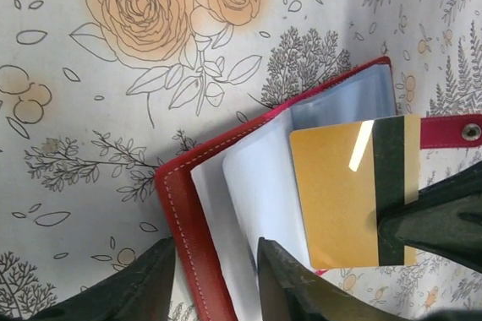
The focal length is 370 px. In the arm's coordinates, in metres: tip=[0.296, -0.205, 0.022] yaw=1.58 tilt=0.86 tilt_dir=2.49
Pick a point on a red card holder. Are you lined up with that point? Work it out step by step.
Red card holder: pixel (201, 261)
Spot straight below the gripper: (206, 242)
Error right in the image: about -0.002 m
Error up in the image: about -0.009 m
Image right, in the arm's axes = (cos(yaw), sin(yaw)) = (cos(1.58), sin(1.58)) = (-0.009, 1.000)
Image up, in the arm's axes = (-sin(yaw), cos(yaw)) = (-1.000, -0.009)
Move = error right * image right + error up * image up = -0.002 * (-0.009, 1.000) + (-0.009) * (-1.000, -0.009) = (0.009, -0.002) m
New position = tip + move = (0.296, -0.205) + (0.009, -0.002) = (0.305, -0.207) m
Distance to move = sqrt(0.009^2 + (-0.002)^2) = 0.009 m
Lined up (within 0.02 m)? 0.009 < 0.02, so yes
